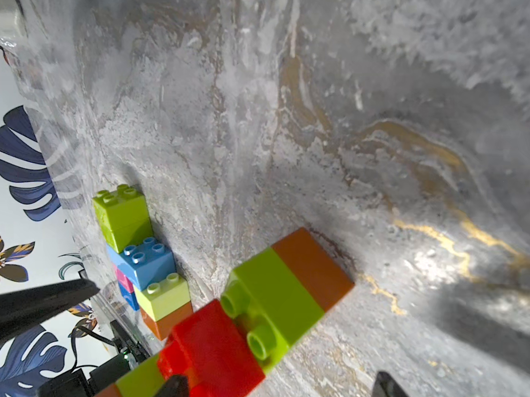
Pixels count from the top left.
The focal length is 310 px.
### Q: fingertip offset to the orange brick at (312, 265) in gripper frame (cm)? Tell me briefly.
The orange brick at (312, 265) is 1.0 cm right, 1.8 cm up and 3.6 cm forward.

### how far to strafe and how far to raise or lower to aim at the lime green brick at (269, 304)
(in cm) Tell me briefly.
Needs 0.5 cm left and 1.7 cm up to point at the lime green brick at (269, 304).

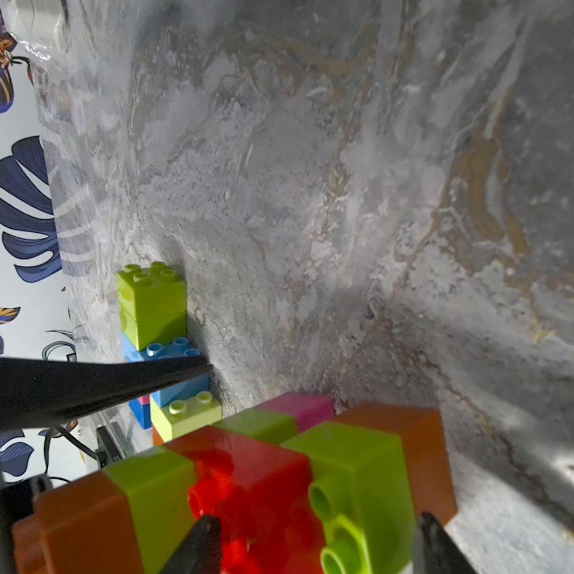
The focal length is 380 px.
### Q: fingertip offset to the lime green brick at (361, 498) in gripper frame (cm)? Tell me briefly.
The lime green brick at (361, 498) is 0.8 cm right, 1.6 cm up and 0.3 cm back.

### how far to strafe and how far to raise or lower to aim at the orange brick at (84, 517)
(in cm) Tell me briefly.
Needs 6.2 cm left and 0.0 cm up to point at the orange brick at (84, 517).

